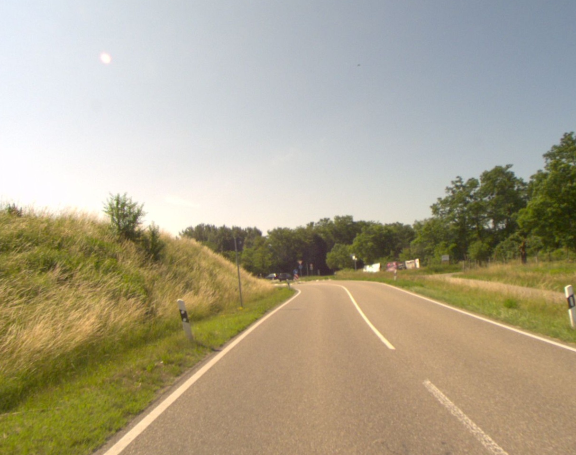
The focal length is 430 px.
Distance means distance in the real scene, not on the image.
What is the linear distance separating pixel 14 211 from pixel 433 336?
15.6 m

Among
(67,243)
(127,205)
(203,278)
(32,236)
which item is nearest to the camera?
(32,236)

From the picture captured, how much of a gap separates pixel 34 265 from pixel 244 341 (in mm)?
5170

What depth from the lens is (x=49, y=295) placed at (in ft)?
33.3

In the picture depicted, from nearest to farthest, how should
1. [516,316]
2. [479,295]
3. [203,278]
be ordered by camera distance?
[516,316] < [479,295] < [203,278]

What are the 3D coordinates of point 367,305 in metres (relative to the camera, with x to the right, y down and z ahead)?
(3.27, 3.23, 17.27)

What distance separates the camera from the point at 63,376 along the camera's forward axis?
6.67m

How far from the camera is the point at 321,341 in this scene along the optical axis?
9.30m

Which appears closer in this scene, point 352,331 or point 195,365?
point 195,365

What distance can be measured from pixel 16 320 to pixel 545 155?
85.9 meters

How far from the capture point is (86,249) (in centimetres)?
1511

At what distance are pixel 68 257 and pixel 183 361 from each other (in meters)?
8.08

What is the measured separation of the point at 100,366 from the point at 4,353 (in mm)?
1778

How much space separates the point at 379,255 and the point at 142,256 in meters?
59.0

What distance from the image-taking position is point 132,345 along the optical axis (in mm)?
9524

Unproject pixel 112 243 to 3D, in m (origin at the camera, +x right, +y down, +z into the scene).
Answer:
(-7.98, 0.82, 20.00)

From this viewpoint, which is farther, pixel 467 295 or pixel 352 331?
pixel 467 295

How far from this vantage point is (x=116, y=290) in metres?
12.3

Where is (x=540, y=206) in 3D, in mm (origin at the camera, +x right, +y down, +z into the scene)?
(29250, -2268, 49428)

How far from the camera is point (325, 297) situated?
74.7 feet

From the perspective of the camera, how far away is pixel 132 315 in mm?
10526

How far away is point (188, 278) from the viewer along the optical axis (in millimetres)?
21783

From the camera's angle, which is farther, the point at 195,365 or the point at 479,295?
the point at 479,295
